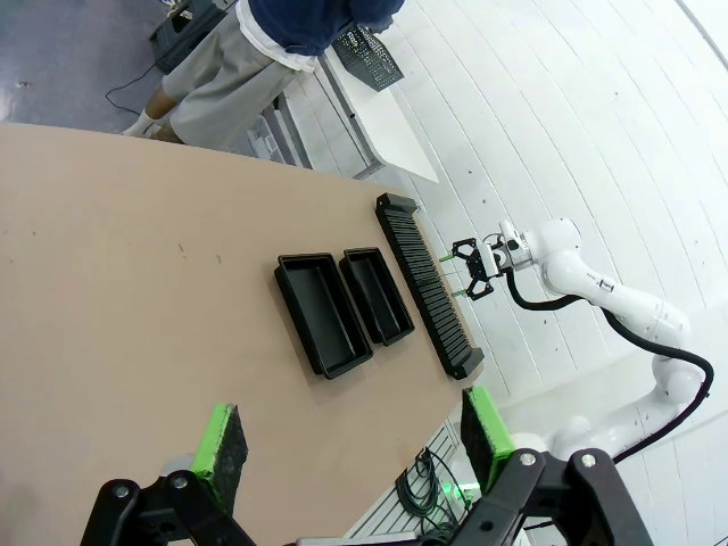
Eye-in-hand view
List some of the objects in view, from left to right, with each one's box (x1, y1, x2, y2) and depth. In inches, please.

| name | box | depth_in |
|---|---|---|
| black plastic basket | [150, 0, 225, 74] | 64.4 |
| black plastic tray | [275, 254, 372, 379] | 25.1 |
| black plastic basket | [332, 27, 404, 91] | 52.3 |
| black plastic tray | [340, 248, 414, 346] | 31.4 |
| black slotted rack | [377, 193, 483, 379] | 37.5 |
| coiled black cable | [395, 448, 439, 519] | 33.8 |

